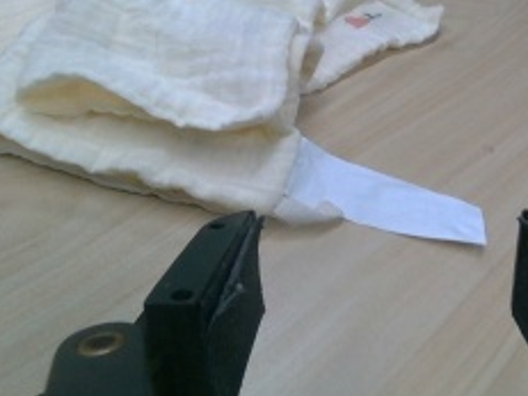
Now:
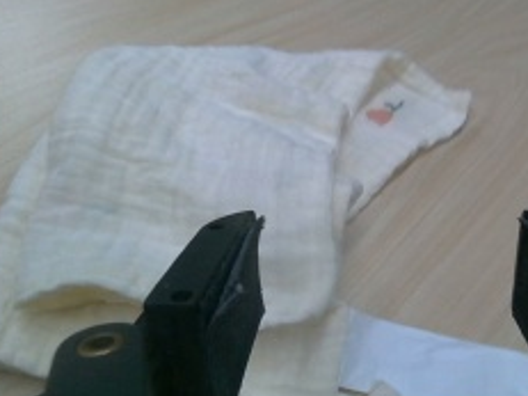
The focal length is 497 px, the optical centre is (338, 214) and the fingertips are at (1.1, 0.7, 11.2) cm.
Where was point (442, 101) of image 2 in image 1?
[417, 17]
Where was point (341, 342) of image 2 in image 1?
[291, 159]
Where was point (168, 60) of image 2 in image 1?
out of view
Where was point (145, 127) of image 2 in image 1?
out of view
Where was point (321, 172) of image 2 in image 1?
[283, 24]
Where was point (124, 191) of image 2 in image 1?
[116, 32]
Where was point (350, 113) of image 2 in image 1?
[328, 11]
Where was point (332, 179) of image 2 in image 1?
[293, 30]
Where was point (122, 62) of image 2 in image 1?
out of view
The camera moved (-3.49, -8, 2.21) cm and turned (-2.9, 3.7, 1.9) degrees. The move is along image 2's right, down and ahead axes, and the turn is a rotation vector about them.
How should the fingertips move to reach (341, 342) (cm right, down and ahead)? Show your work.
Same point in image 1: (291, 159)
Lens distortion: small
With the camera's turn undone = (291, 159) rotated by (2.9, -3.7, -1.9) degrees = (256, 135)
Parallax in y = 135 - 342 = -207 px
Pixels from centre = 135 - 214 = -79 px
Depth = (focal length * move down - pixels from centre * move ahead) / parallax = (497 * (-8) - (-79) * 2.21) / (-207) = (-3976 - (-174.59)) / (-207) = -3801.41 / (-207) = 18.4 cm
Right of the camera = (x - centre x) * depth / focal length = (341 - 338) * 18.4 / 497 = 0.1 cm
Down from the camera = (y - centre y) * depth / focal length = (342 - 214) * 18.4 / 497 = 4.7 cm
Offset = (right, down, depth) - fingertips = (0.1, 4.7, 18.4) - (1.1, 0.7, 11.2) = (-1.0, 4.0, 7.2) cm
Between the fingers? no
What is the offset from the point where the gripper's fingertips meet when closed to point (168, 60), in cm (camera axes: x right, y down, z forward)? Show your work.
Same point in image 1: out of view, so can't triangulate
Depth ≈ 23.1 cm
Right of the camera = (x - centre x) * depth / focal length = (168 - 338) * 23.1 / 497 = -7.9 cm
Down from the camera = (y - centre y) * depth / focal length = (60 - 214) * 23.1 / 497 = -7.2 cm
Offset = (right, down, depth) - fingertips = (-7.9, -7.2, 23.1) - (1.1, 0.7, 11.2) = (-9.0, -7.9, 11.9) cm
Between the fingers? no
